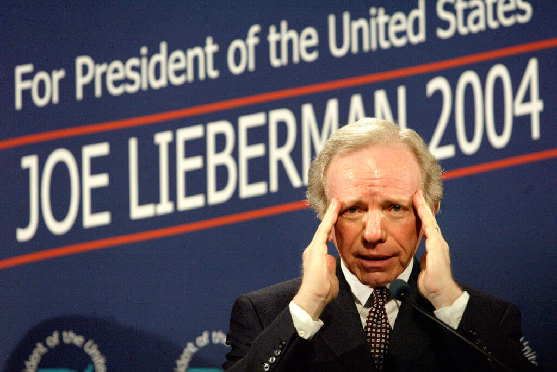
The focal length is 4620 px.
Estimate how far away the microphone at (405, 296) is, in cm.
638.9
